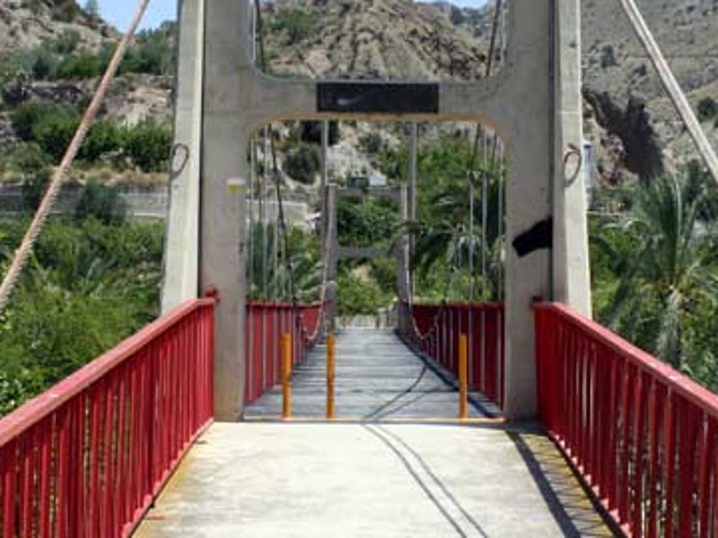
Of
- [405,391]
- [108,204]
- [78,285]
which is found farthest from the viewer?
[108,204]

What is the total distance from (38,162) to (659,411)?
74772mm

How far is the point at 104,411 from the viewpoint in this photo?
24.4 ft

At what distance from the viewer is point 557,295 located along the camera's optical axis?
11936 millimetres

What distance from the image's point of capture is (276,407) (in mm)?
15919

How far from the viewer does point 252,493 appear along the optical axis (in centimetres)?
921

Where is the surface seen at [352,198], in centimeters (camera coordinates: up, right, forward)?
(316, -30, 7201)

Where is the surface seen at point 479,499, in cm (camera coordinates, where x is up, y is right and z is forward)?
(-129, 68, 906)

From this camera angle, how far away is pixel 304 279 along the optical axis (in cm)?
5131

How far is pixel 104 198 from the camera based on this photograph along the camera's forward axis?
66652 millimetres

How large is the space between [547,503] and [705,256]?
20.3m

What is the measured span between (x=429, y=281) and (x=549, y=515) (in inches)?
1852

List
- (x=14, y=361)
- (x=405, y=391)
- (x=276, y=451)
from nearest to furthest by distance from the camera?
(x=276, y=451) → (x=14, y=361) → (x=405, y=391)

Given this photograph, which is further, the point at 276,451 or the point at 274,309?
the point at 274,309

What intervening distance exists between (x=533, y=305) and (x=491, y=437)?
1239 mm

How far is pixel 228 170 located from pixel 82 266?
32478 mm

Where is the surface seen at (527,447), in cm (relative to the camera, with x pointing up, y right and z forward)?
(-119, 113, 1079)

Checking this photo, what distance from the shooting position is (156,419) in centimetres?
905

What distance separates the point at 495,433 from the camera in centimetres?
1148

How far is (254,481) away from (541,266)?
3.49 m

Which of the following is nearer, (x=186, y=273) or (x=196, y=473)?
(x=196, y=473)

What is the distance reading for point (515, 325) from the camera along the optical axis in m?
12.3

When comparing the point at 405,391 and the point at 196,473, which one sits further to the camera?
the point at 405,391
